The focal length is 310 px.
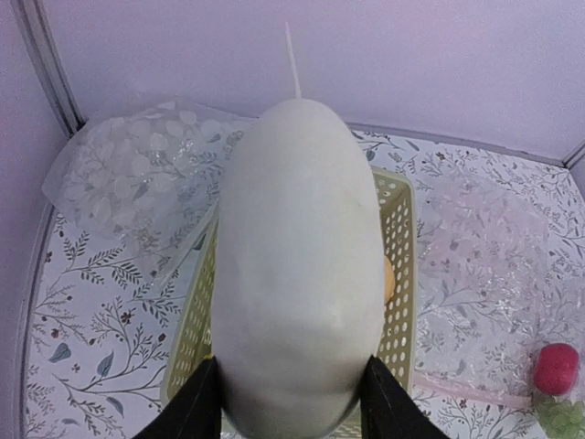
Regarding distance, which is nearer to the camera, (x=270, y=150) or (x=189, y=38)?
(x=270, y=150)

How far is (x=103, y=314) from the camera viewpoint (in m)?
0.299

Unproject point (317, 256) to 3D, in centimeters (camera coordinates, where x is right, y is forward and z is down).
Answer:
(0.7, 8.0, 1.1)

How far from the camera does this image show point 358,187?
0.091 meters

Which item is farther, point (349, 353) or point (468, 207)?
point (468, 207)

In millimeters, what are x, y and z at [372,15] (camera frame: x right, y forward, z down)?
(112, 353, -271)

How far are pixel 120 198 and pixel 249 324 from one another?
1.074 ft

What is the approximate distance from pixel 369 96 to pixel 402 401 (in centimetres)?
48.9

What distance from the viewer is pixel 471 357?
334 mm

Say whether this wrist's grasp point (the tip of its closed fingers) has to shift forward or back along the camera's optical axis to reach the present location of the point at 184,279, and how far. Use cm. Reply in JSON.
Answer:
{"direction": "forward", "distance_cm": 24.4}

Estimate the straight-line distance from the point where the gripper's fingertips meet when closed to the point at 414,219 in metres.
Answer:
0.276

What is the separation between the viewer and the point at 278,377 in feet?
0.259

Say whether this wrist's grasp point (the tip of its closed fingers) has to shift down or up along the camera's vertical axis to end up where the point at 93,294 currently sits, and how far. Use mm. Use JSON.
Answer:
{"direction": "down", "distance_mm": 41}

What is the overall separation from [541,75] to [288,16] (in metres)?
0.485

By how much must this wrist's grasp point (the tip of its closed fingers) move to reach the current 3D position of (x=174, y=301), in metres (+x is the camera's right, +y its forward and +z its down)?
(-0.129, 0.229, 0.044)

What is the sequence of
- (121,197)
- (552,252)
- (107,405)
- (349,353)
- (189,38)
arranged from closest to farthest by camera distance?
1. (349,353)
2. (107,405)
3. (121,197)
4. (189,38)
5. (552,252)

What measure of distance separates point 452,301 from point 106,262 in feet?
1.468

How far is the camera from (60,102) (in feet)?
1.271

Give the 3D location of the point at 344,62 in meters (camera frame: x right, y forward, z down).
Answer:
(0.081, 0.421, -0.226)

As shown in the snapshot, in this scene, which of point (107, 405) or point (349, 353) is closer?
point (349, 353)

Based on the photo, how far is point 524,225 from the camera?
466 mm

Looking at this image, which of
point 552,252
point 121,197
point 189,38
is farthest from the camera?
point 552,252

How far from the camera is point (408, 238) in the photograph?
32.2 cm

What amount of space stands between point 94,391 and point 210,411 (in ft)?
0.962

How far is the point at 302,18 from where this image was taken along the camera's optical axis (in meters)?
0.356

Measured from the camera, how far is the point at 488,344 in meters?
0.344

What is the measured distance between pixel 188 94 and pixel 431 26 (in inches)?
15.09
